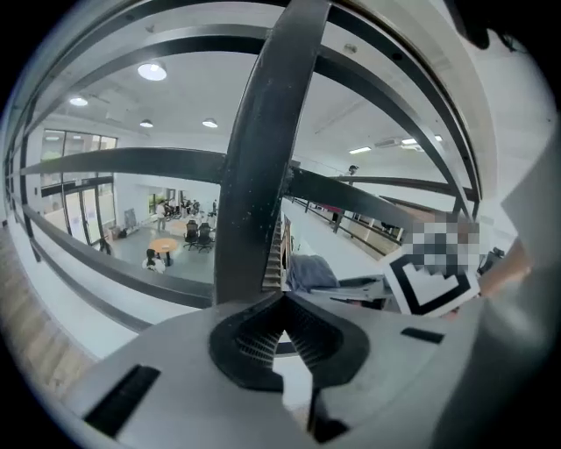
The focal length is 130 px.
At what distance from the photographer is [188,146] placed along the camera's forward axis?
15.510ft

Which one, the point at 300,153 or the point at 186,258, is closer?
the point at 186,258

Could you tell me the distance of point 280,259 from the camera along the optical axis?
423.1 cm

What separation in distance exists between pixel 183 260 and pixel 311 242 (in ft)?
15.805

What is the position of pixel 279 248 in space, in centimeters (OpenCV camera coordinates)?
(-13.7, 80.3, 445.7)

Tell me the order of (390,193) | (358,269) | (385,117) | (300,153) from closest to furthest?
(358,269) < (385,117) < (390,193) < (300,153)

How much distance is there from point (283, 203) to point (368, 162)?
4.675 meters

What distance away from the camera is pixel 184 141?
15.062ft

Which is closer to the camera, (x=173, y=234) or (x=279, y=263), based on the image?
(x=279, y=263)

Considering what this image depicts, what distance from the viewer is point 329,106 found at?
3.268 m

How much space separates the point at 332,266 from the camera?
5.696 ft

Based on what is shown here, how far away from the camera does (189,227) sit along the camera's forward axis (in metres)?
4.989

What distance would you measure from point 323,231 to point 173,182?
21.734 ft

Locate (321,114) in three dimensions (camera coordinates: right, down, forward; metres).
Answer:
(1.367, -3.989, 3.847)

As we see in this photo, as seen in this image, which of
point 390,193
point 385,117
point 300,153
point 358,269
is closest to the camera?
point 358,269

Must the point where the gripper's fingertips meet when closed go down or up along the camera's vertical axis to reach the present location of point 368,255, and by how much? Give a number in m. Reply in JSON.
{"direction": "down", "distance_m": 0.312}

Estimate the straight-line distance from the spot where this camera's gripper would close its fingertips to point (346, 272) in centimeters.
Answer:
164.3

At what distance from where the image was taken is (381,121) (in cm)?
281.1

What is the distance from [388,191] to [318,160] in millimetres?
3399

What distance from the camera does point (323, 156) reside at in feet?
18.968

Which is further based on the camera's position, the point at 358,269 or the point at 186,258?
the point at 186,258

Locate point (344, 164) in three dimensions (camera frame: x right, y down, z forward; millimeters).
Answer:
(3076, -3078, 6019)

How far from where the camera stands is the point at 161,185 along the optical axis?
4.773 m

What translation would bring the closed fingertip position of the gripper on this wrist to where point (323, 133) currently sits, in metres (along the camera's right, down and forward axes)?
(1.813, -4.158, 5.001)

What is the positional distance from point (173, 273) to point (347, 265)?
509.2 cm

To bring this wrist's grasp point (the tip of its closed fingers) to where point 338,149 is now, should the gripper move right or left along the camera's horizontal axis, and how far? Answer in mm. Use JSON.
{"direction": "right", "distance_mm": 2696}

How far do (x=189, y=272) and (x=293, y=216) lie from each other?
159.25 inches
